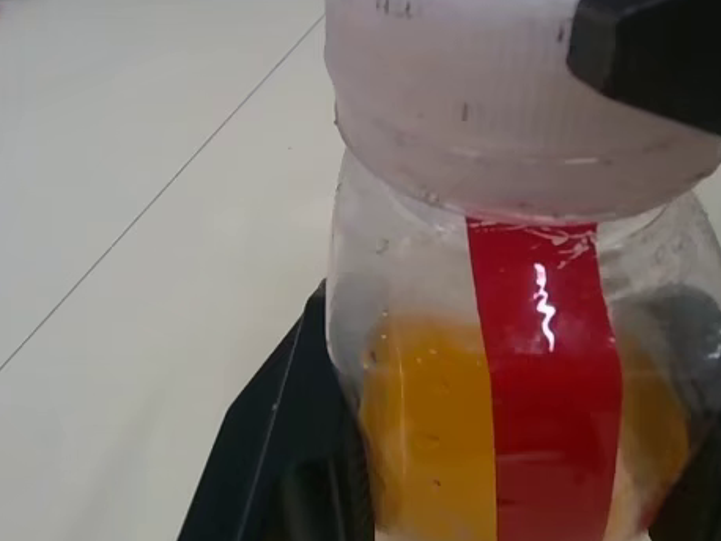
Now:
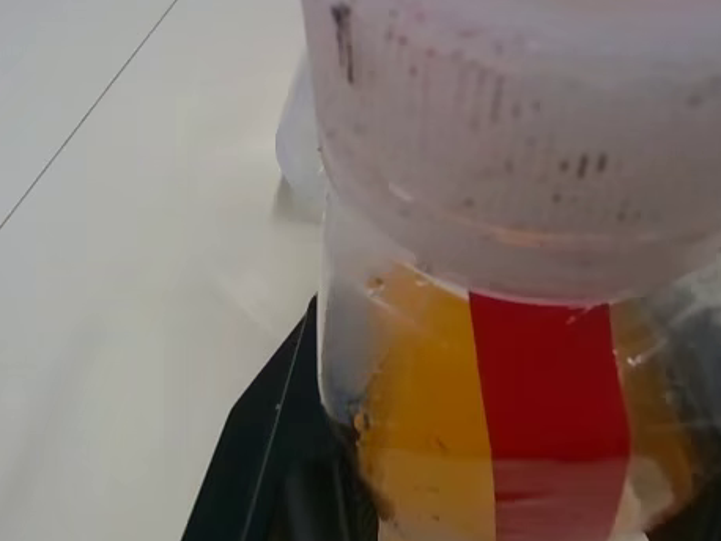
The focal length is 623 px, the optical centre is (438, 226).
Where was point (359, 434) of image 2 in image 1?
moved
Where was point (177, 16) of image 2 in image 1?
[280, 95]
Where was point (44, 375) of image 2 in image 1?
[136, 420]
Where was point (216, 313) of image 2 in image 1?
hidden
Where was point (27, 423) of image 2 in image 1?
[116, 465]
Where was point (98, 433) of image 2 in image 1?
[180, 482]
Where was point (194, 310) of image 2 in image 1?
hidden
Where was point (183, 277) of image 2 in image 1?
[269, 340]
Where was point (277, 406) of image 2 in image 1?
on the gripper
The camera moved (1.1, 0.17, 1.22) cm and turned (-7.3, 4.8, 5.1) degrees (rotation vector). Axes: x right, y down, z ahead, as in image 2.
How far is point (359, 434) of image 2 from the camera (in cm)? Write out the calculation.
Match in image 1: it moved, so can't triangulate
Depth ≈ 6.4 cm
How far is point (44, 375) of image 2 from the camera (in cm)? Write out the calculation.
Match in image 1: (136, 420)
Lens distortion: small
Without the rotation = (136, 420) rotated by (7.3, -4.8, -5.1) degrees = (96, 371)
Disparity in x = 96 - 44 = 52 px
Pixels from centre = 96 - 438 = -342 px
Depth = (focal length * move right - pixels from centre * move ahead) / disparity = (623 * 1.1 - (-342) * 1.22) / 52 = (685.3 - (-417.24)) / 52 = 1102.54 / 52 = 21.2 cm
